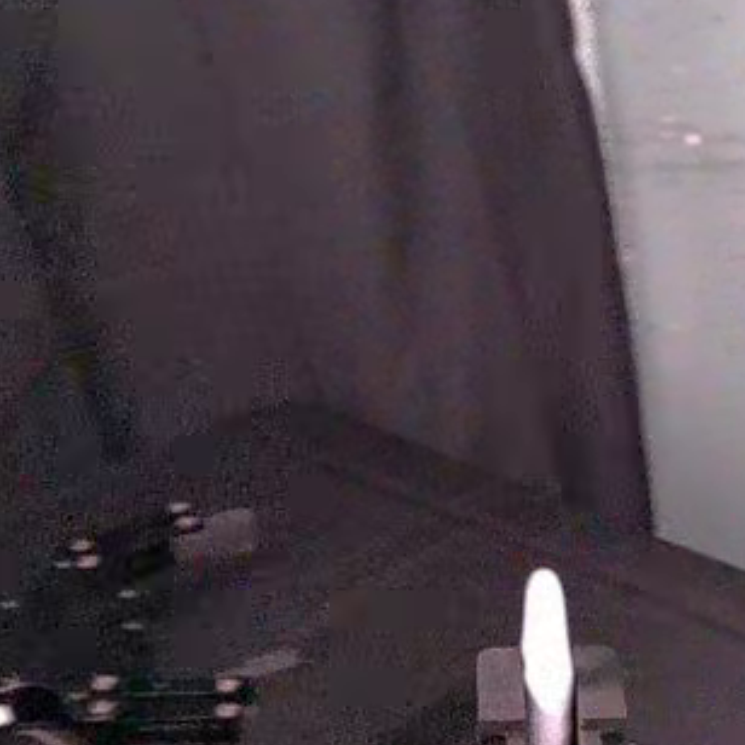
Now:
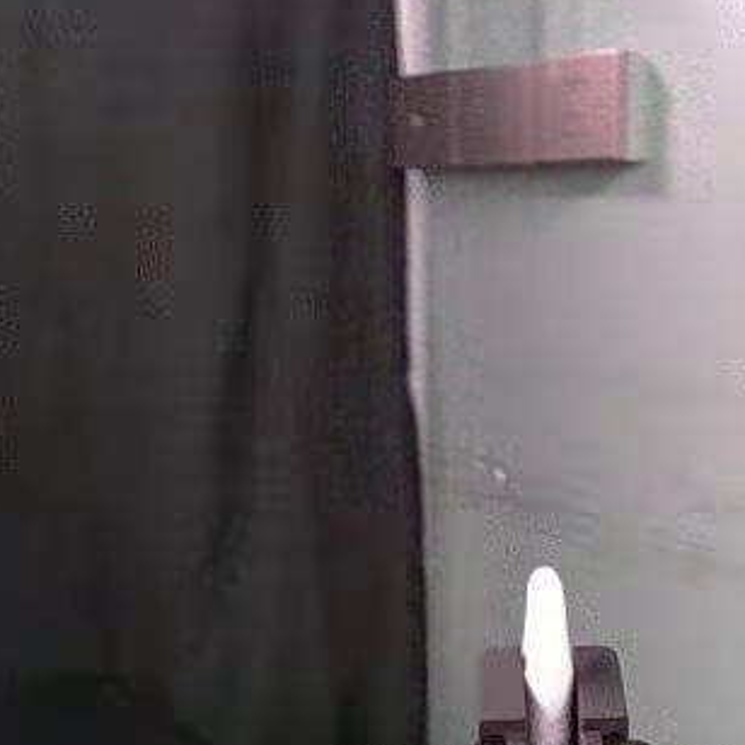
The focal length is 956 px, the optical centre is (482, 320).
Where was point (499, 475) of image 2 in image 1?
[691, 140]
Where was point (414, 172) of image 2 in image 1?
out of view
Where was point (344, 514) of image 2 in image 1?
[525, 214]
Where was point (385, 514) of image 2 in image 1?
[569, 207]
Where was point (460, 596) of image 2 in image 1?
[662, 287]
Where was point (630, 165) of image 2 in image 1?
out of view
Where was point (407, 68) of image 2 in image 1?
out of view
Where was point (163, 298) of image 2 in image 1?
out of view
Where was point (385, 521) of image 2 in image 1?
[570, 215]
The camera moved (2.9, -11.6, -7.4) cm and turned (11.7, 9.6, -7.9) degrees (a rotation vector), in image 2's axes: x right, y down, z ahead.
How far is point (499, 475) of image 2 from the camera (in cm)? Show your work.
In image 1: (691, 140)
Lens distortion: small
With the camera's turn undone = (691, 140) rotated by (-11.7, -9.6, 7.9) degrees = (534, 357)
Parallax in y = 357 - 475 = -118 px
Pixels from centre = 357 - 320 = 37 px
Depth = (focal length · move down - pixels from centre · move ahead) / parallax = (956 · (-11.6) - 37 · (-7.4)) / (-118) = (-11089.6 - (-273.8)) / (-118) = -10815.8 / (-118) = 91.7 cm
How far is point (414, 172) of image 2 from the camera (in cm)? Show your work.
In image 1: out of view, so can't triangulate
Estimated depth ≈ 94.1 cm
